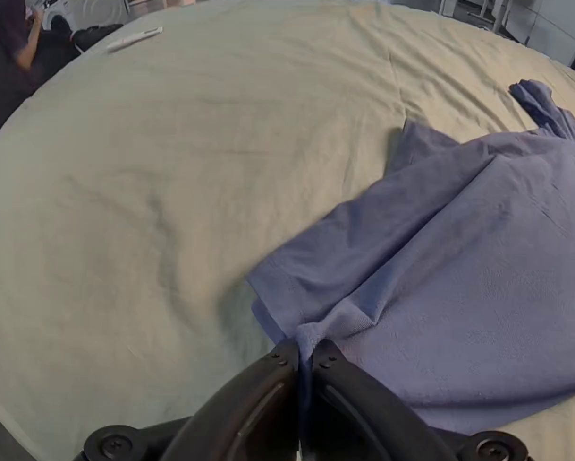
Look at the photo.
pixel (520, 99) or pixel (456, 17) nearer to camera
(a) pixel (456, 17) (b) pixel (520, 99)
b
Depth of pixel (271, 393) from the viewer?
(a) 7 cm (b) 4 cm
a
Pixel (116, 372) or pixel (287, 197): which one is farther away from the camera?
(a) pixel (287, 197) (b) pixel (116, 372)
a
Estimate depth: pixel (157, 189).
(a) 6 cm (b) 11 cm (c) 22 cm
c
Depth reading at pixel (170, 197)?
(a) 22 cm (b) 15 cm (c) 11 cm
a
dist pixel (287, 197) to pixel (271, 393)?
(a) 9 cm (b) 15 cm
b
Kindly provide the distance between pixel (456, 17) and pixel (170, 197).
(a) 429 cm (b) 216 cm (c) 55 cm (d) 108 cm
a
